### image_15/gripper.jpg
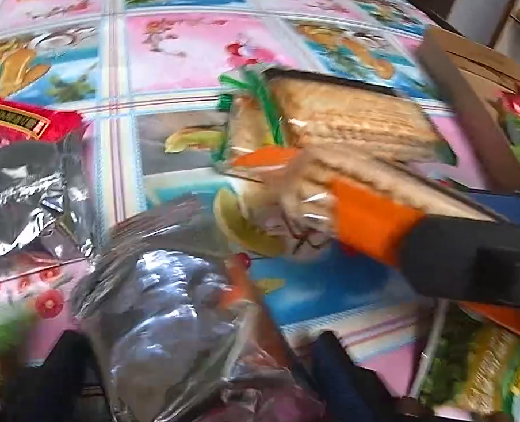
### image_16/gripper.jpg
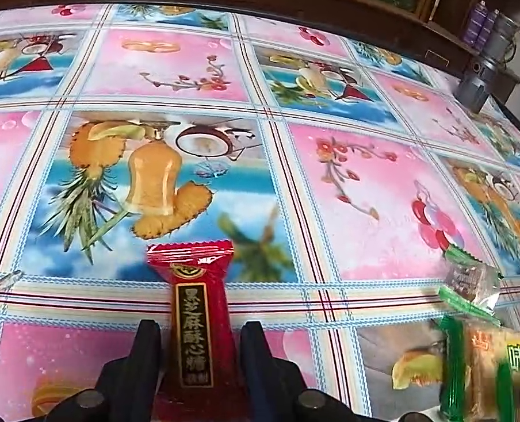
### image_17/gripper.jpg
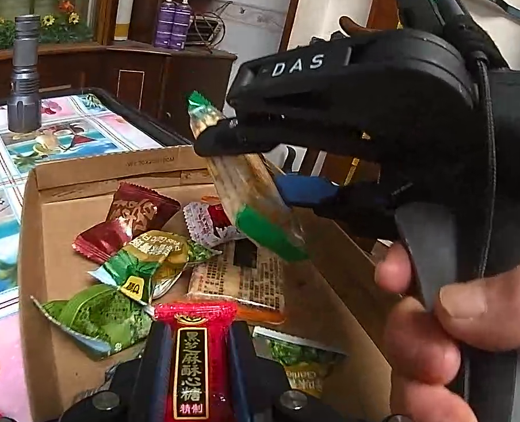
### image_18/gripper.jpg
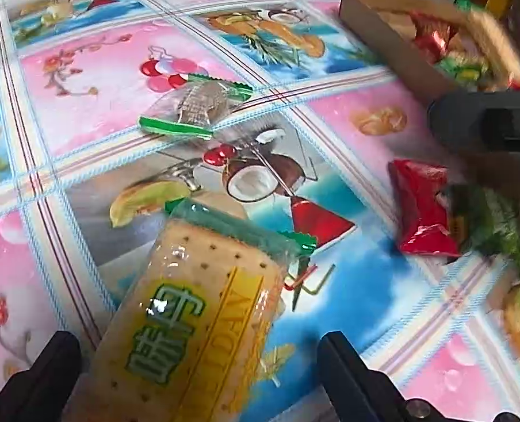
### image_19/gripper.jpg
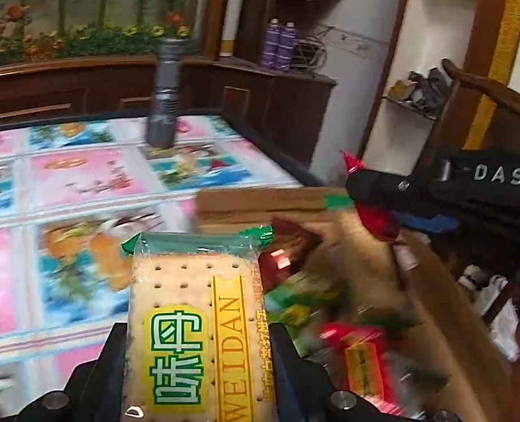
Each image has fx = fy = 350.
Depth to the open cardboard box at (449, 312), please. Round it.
Approximately 0.27 m
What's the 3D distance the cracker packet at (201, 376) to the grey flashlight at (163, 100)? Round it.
Approximately 0.41 m
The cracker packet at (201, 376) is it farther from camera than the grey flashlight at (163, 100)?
Nope
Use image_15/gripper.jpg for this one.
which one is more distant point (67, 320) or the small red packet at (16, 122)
The small red packet at (16, 122)
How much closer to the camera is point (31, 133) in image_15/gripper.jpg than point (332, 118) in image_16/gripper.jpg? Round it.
0.13 m
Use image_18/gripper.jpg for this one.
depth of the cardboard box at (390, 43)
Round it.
Approximately 0.26 m
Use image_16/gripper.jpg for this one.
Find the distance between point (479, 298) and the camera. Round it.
Approximately 0.15 m
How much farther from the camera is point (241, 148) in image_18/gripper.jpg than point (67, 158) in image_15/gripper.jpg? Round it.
0.04 m
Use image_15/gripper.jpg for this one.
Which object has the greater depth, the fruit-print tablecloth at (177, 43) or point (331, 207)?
The fruit-print tablecloth at (177, 43)
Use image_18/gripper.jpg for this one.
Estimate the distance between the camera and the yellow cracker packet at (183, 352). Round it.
Approximately 0.10 m
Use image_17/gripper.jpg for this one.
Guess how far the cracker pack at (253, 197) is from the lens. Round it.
Approximately 0.16 m
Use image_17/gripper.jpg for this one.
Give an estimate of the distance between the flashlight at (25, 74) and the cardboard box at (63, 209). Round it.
Approximately 0.22 m
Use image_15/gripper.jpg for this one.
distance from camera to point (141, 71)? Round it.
Approximately 0.21 m
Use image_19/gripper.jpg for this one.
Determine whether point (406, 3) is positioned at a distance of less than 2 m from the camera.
Yep
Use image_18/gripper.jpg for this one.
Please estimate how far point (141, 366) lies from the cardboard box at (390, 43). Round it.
Approximately 0.29 m
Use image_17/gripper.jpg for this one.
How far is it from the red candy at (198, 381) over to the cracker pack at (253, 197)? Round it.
Approximately 0.09 m
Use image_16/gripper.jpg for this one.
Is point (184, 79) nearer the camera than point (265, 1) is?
Yep
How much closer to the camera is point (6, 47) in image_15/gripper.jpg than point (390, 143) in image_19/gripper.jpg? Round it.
1.16 m
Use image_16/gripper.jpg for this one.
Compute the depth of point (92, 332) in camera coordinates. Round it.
Approximately 0.12 m
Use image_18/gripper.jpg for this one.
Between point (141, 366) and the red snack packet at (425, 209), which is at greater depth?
The red snack packet at (425, 209)
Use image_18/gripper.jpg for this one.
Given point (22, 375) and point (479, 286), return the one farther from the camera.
Point (479, 286)
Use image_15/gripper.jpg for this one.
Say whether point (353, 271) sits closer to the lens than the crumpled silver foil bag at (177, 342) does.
Nope
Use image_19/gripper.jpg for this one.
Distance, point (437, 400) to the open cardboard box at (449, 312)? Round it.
Approximately 0.08 m
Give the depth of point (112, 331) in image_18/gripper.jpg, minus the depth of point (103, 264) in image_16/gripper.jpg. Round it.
-0.04 m
